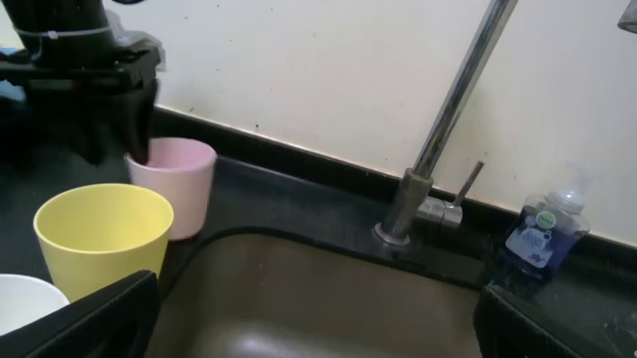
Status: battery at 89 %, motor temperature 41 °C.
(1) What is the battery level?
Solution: 89 %
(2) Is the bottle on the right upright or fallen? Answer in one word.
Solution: Upright
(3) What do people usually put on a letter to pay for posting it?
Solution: A postage stamp
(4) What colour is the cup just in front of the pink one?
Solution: The cup in front of the pink one is yellow.
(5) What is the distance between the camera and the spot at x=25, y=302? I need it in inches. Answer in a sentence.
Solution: The spot at x=25, y=302 lies at roughly 8.0 in from the camera.
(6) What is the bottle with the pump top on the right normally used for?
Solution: Dispensing hand soap
